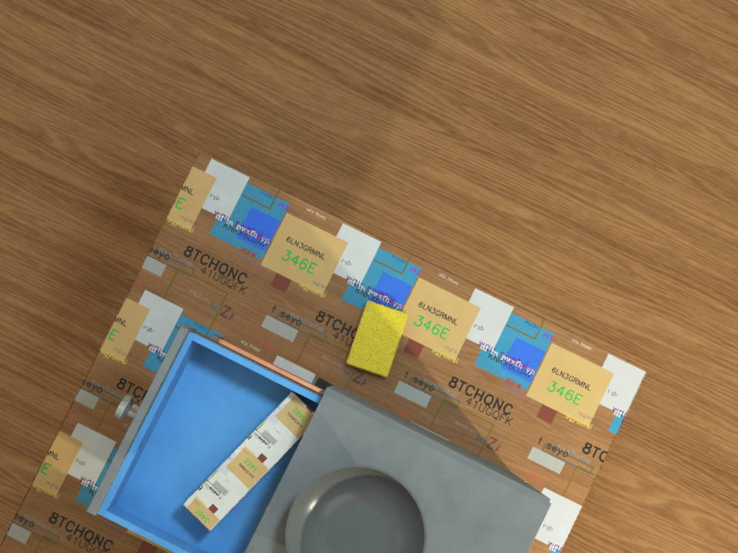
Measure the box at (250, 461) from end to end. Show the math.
True size ≈ 20.1 cm
Endpoints: (197, 517), (306, 404)
Size in the image = √((306 − 197)² + (517 − 404)²) = 157 px
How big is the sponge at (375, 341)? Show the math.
True size ≈ 10.6 cm
Endpoints: (366, 370), (387, 307)
Size in the image = √((387 − 366)² + (370 − 307)²) = 66 px
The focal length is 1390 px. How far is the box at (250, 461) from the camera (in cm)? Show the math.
Distance from the camera = focal length × true size / size in the image = 1390 × 20.1 / 157 = 178.0 cm
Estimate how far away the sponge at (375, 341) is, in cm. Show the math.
Distance from the camera = focal length × true size / size in the image = 1390 × 10.6 / 66 = 223.2 cm
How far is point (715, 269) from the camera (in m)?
2.93
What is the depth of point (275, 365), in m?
2.18
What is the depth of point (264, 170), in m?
2.94
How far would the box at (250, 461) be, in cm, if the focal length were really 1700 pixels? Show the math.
Distance from the camera = focal length × true size / size in the image = 1700 × 20.1 / 157 = 217.6 cm
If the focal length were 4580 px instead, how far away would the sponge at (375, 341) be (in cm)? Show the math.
Distance from the camera = focal length × true size / size in the image = 4580 × 10.6 / 66 = 735.6 cm
